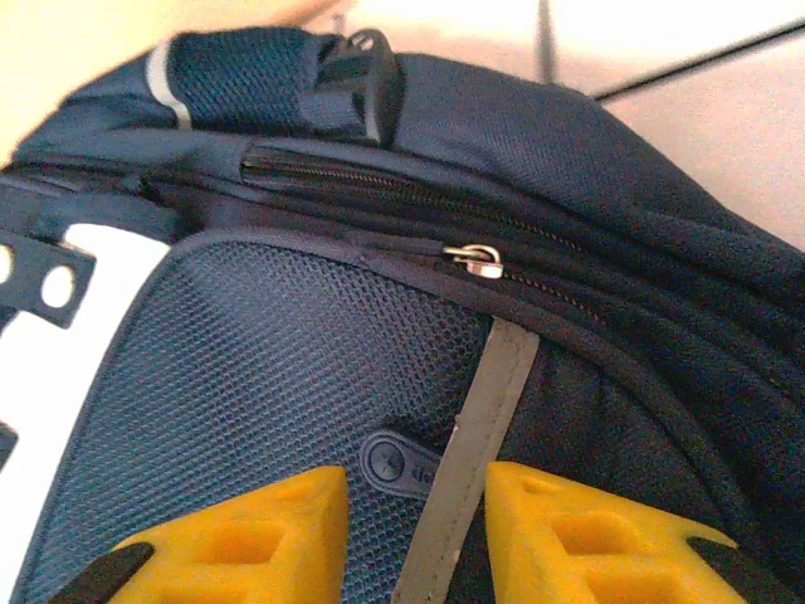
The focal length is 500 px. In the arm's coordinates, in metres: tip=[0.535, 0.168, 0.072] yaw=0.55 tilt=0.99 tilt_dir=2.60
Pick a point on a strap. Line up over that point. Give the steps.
Strap: at (510, 351)
Spot straight below the gripper: (428, 490)
Error right in the picture ≈ 0.017 m
Error up in the picture ≈ 0.026 m
Picture right, in the arm's axes = (cos(yaw), sin(yaw)) = (cos(0.55), sin(0.55)) = (0.853, 0.523)
Picture up, in the arm's axes = (-sin(yaw), cos(yaw)) = (-0.523, 0.853)
Move = error right × picture right + error up × picture up = 0.017 × (0.853, 0.523) + 0.026 × (-0.523, 0.853) = (0.001, 0.031) m
Target = tip + move = (0.535, 0.168) + (0.001, 0.031) = (0.536, 0.199) m
Distance to move = √(0.001² + 0.031²) = 0.031 m
Lined up before moving (within 0.02 m)? 0.031 ≥ 0.02, so no
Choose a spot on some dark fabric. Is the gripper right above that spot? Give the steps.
Dark fabric: at (289, 355)
Spot straight below the gripper: (428, 490)
Error right in the picture ≈ -0.031 m
Error up in the picture ≈ 0.031 m
Picture right, in the arm's axes = (cos(yaw), sin(yaw)) = (cos(0.55), sin(0.55)) = (0.853, 0.523)
Picture up, in the arm's axes = (-sin(yaw), cos(yaw)) = (-0.523, 0.853)
Move = error right × picture right + error up × picture up = -0.031 × (0.853, 0.523) + 0.031 × (-0.523, 0.853) = (-0.043, 0.010) m
Target = tip + move = (0.535, 0.168) + (-0.043, 0.010) = (0.492, 0.178) m
Distance to move = √((-0.043)² + 0.010²) = 0.044 m
Lined up (within 0.02 m)? 0.044 ≥ 0.02, so no
